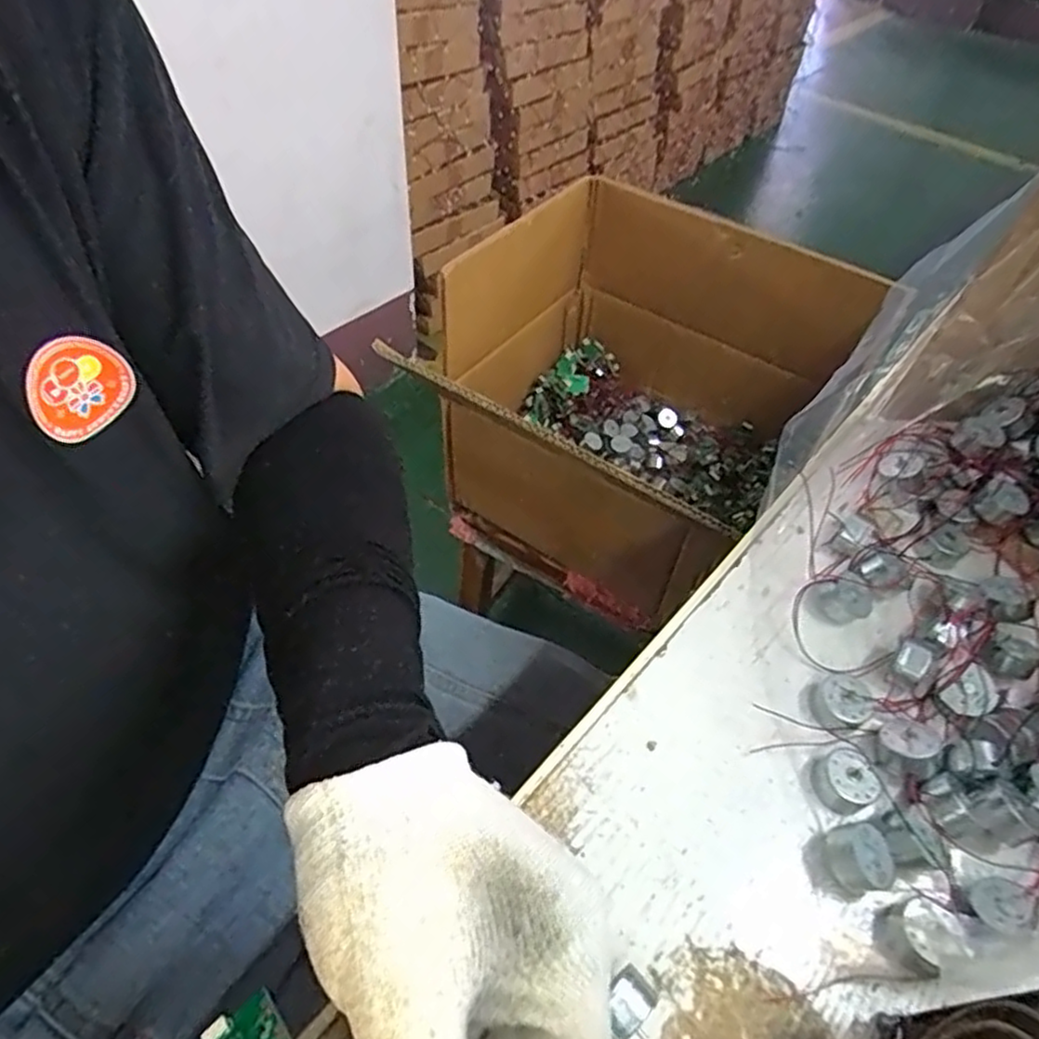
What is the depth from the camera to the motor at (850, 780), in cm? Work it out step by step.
Edge pixels: (829, 750), (859, 810)
True size across the line of sight ≈ 2.8 cm
Apparent size = √((859 − 829)² + (810 − 750)²) = 67 px
Focal length ≈ 680 px
Depth = focal length × true size ÷ apparent size = 680 × 2.8 ÷ 67 = 28.4 cm
